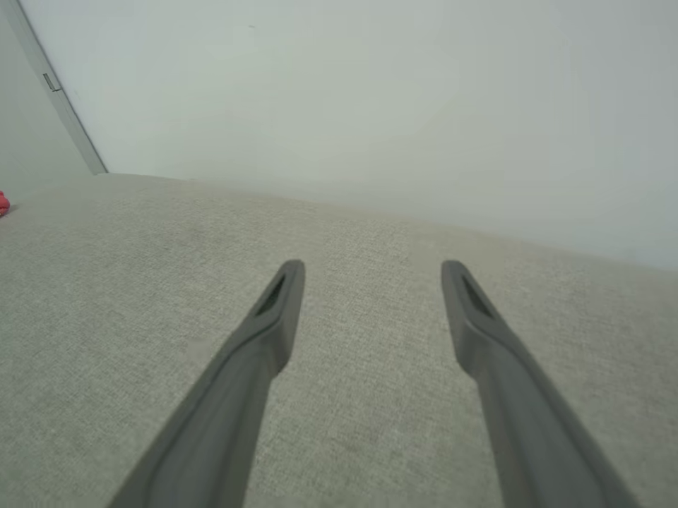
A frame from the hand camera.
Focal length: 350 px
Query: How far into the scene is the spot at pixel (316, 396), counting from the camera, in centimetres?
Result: 17.8 cm.
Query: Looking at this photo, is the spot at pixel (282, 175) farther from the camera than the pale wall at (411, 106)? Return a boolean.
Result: True
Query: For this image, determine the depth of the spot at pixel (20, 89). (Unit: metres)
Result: 0.701 m.
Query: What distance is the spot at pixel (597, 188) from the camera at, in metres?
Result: 0.365 m.
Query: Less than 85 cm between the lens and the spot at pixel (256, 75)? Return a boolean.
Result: True
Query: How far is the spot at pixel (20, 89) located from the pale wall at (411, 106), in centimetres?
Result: 79.4 cm.
